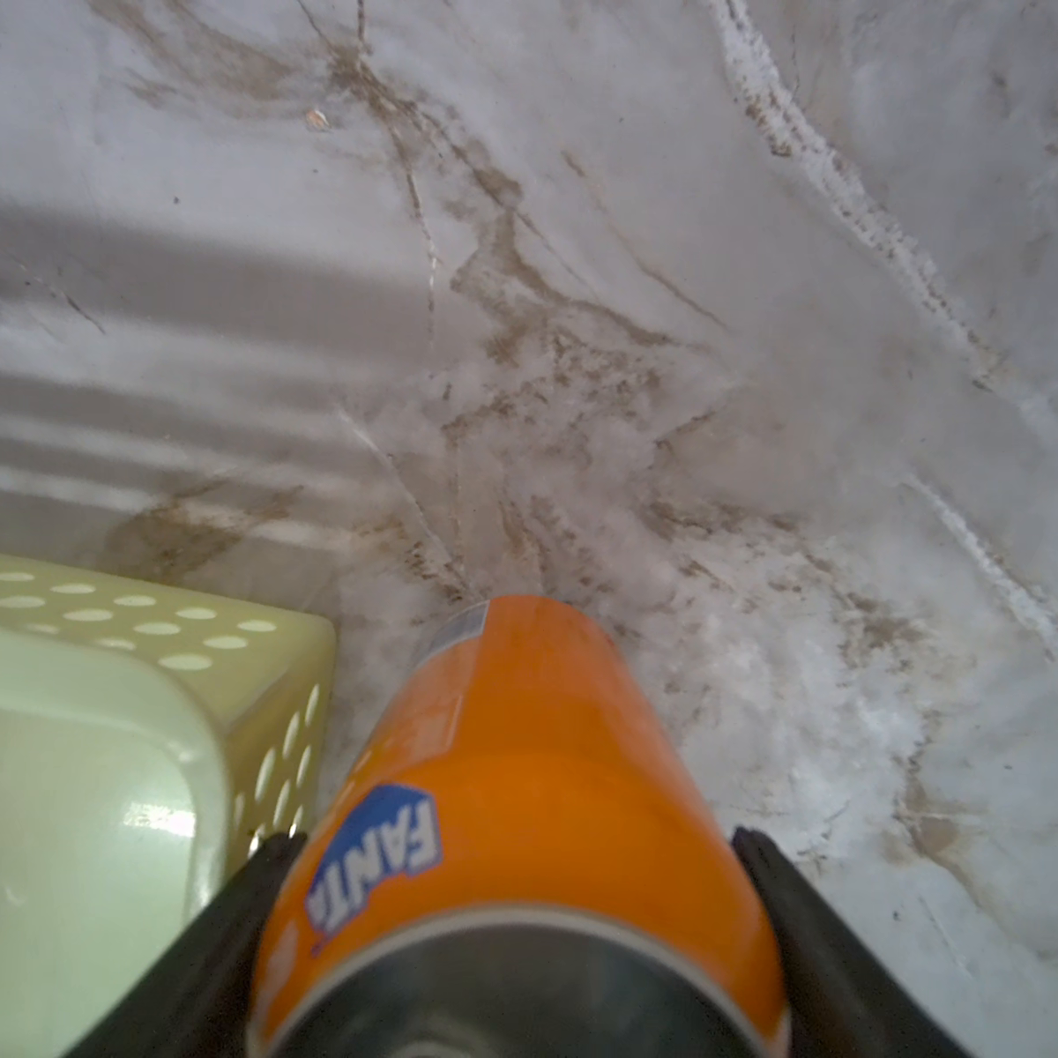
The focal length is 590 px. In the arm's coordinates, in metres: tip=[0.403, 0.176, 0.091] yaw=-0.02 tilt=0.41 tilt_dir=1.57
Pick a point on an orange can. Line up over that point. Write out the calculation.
Orange can: pixel (517, 901)
Going straight down, the gripper lands at: (526, 703)
Error right in the image ≈ 0.000 m
Error up in the image ≈ 0.019 m (measured in the arm's xy plane; from this camera angle, the point appears below the landing spot)
Image right, in the arm's axes = (cos(yaw), sin(yaw)) = (cos(-0.02), sin(-0.02)) = (1.000, -0.020)
Image up, in the arm's axes = (-sin(yaw), cos(yaw)) = (0.020, 1.000)
Move = error right × image right + error up × image up = 0.000 × (1.000, -0.020) + 0.019 × (0.020, 1.000) = (0.000, 0.019) m
Goal = tip + move = (0.403, 0.176) + (0.000, 0.019) = (0.403, 0.195) m
Length of the move = √(0.000² + 0.019²) = 0.019 m
Lined up before the move (within 0.02 m)? 0.019 < 0.02, so yes
